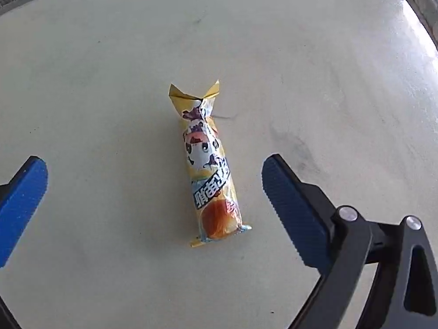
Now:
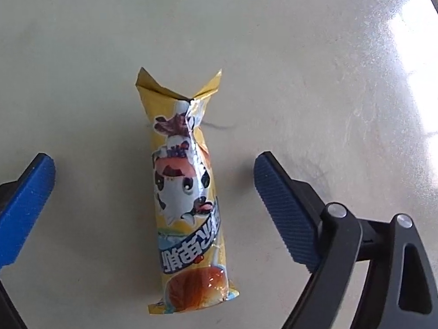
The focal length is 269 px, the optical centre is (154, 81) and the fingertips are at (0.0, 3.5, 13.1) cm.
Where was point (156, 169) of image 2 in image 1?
[186, 141]
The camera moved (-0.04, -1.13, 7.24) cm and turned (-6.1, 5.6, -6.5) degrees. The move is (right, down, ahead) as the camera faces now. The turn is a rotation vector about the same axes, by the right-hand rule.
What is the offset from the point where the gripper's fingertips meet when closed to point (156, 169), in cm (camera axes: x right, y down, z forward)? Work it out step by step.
Same point in image 1: (186, 141)
Lens distortion: small
With the camera's turn undone = (186, 141) rotated by (6.1, -5.6, 6.5) degrees = (154, 113)
Parallax in y = 113 - 169 = -56 px
Pixels from centre = 113 - 81 = 32 px
Depth = (focal length * move down - pixels from centre * move ahead) / parallax = (269 * (-1.13) - 32 * 7.24) / (-56) = (-303.97 - 231.68) / (-56) = -535.65 / (-56) = 9.6 cm
Right of the camera = (x - centre x) * depth / focal length = (156 - 154) * 9.6 / 269 = 0.1 cm
Down from the camera = (y - centre y) * depth / focal length = (169 - 81) * 9.6 / 269 = 3.1 cm
Offset = (right, down, depth) - fingertips = (0.1, 3.1, 9.6) - (0.0, 3.5, 13.1) = (0.1, -0.4, -3.5) cm
If I closed now, would that point be between the fingertips? maybe
